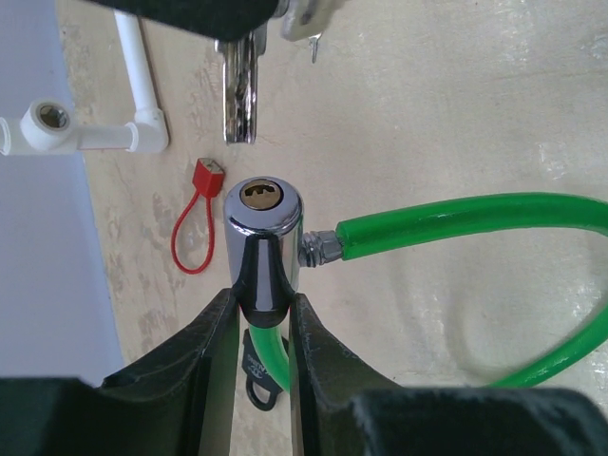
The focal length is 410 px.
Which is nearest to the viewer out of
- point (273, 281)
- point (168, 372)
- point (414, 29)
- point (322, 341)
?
point (168, 372)

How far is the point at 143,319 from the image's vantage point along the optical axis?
0.58 meters

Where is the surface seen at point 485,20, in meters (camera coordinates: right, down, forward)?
(0.118, -0.135, 0.269)

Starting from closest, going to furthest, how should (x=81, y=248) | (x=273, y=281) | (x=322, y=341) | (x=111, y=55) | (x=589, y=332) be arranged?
(x=322, y=341)
(x=273, y=281)
(x=589, y=332)
(x=111, y=55)
(x=81, y=248)

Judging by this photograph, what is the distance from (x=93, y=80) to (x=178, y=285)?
333 mm

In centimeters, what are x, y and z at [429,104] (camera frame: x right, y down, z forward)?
(9.0, -8.9, 29.7)

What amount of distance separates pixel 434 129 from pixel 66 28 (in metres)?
0.62

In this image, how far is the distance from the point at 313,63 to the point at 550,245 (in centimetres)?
23.0

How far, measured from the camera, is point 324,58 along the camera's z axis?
1.134 feet

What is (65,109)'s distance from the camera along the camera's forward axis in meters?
0.36

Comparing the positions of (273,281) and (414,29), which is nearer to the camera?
(273,281)

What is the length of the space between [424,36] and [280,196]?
0.804ft

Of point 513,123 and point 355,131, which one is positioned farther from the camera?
point 355,131

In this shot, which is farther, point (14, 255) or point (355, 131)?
point (14, 255)

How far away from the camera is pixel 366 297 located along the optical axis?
34.8 centimetres

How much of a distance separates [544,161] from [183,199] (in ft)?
1.22

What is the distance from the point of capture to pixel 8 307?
553 mm

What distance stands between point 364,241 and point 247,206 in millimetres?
38

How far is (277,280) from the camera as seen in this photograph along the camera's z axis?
11.7 cm

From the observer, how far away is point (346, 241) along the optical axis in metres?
0.12

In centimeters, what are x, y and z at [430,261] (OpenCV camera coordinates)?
(9.5, 2.6, 31.1)

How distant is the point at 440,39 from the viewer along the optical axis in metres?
0.29

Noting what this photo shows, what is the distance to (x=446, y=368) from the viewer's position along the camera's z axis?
0.31 metres
